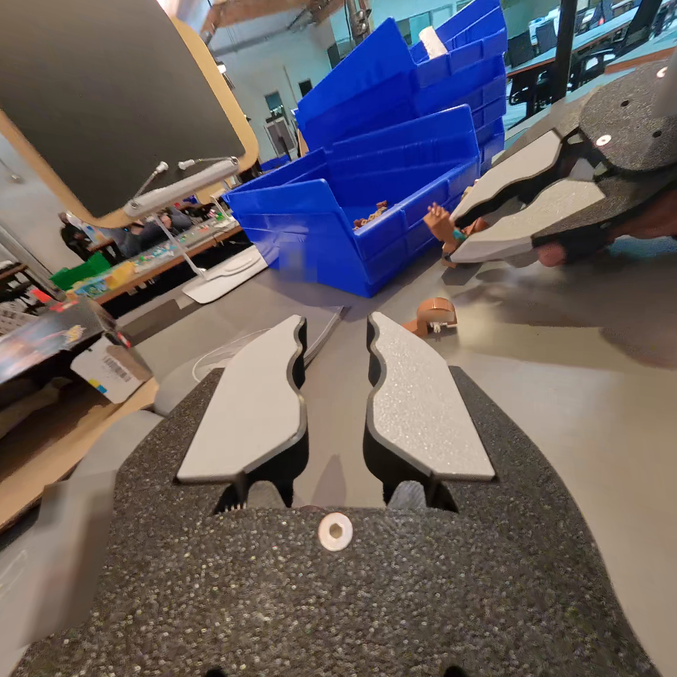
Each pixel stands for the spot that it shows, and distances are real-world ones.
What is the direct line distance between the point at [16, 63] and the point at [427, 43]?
23.4 in
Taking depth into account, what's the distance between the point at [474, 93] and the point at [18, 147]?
25.3 in
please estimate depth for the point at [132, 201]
17.5 in
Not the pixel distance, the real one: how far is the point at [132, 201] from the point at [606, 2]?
271.0 in
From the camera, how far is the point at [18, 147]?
15.4 in
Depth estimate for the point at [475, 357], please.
8.3 in
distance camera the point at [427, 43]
18.2 in
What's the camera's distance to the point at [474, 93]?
16.1 in
